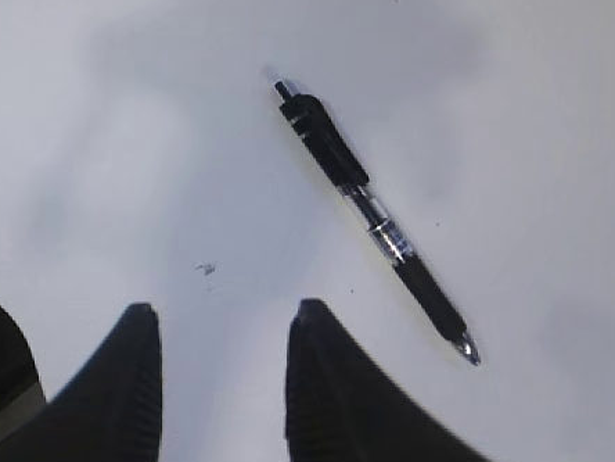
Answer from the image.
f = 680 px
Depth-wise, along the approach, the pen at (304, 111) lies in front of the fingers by 175 mm.
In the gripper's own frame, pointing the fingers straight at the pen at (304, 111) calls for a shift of 40 mm right and 20 mm down.
